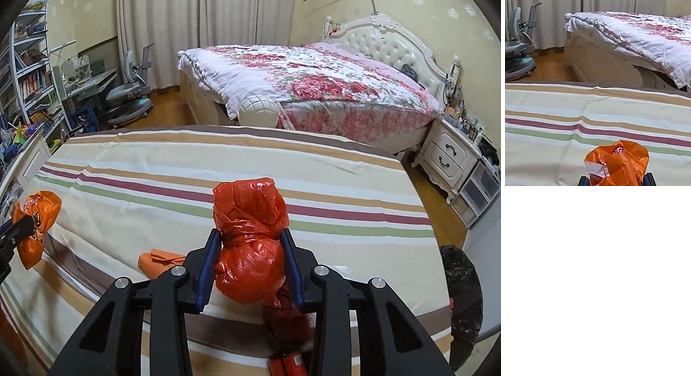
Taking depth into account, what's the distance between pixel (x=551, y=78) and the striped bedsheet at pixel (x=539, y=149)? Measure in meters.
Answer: ~1.790 m.
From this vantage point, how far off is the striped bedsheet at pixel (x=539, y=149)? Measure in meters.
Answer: ~0.228 m.
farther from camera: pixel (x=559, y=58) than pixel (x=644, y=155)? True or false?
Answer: True.
